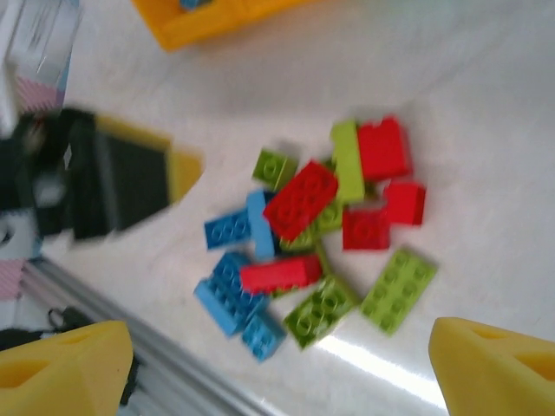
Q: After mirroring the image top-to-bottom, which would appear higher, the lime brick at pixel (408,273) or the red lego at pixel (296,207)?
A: the lime brick
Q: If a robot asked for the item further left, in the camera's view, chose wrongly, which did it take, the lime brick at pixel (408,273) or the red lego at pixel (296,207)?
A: the lime brick
